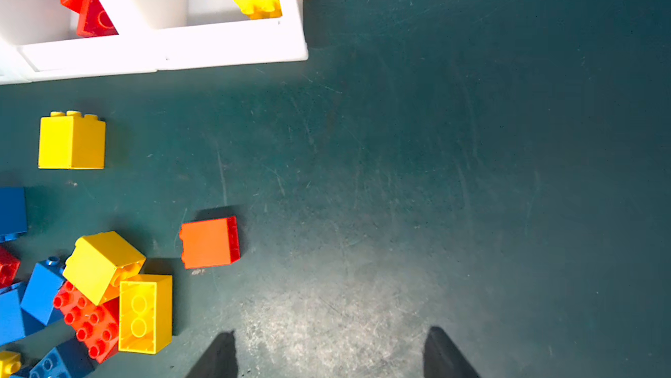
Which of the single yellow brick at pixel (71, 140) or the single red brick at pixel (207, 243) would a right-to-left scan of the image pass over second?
the single yellow brick

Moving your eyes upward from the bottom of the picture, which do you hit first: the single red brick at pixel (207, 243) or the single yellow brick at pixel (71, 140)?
the single red brick

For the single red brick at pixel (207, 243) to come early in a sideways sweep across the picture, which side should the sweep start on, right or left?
left

